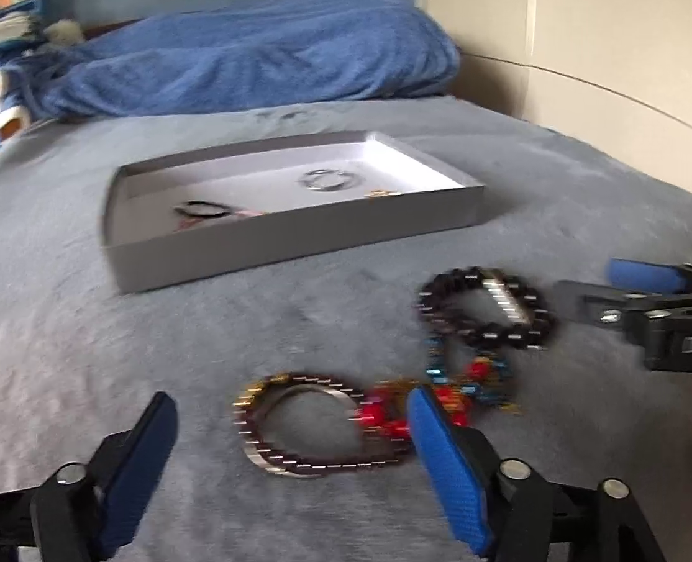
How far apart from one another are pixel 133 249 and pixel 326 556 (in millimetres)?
187

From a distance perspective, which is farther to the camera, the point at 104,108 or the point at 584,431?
the point at 104,108

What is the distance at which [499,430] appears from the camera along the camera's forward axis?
0.150 metres

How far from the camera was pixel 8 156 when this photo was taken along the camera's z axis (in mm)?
459

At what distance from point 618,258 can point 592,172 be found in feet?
1.149

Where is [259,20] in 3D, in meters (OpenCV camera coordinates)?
(-0.249, -0.853, 1.013)

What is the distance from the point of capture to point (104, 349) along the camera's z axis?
0.173 meters

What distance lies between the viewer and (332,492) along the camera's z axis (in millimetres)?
124

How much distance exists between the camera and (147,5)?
1.219 metres

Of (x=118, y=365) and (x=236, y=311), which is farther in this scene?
(x=236, y=311)

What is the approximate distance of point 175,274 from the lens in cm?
21.9

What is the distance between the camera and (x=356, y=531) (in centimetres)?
11.2

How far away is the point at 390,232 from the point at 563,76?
1.480 metres

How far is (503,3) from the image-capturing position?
1.301 m

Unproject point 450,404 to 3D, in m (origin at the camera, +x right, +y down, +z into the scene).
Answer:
(0.045, 0.051, 0.152)

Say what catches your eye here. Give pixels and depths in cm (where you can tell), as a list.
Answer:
- grey shallow tray [295, 246]: 25.0 cm
- black bead bracelet [483, 306]
- dark red bead bracelet [301, 425]

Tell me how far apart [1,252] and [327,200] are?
314mm

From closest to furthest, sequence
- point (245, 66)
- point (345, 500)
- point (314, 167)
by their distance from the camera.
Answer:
1. point (345, 500)
2. point (314, 167)
3. point (245, 66)
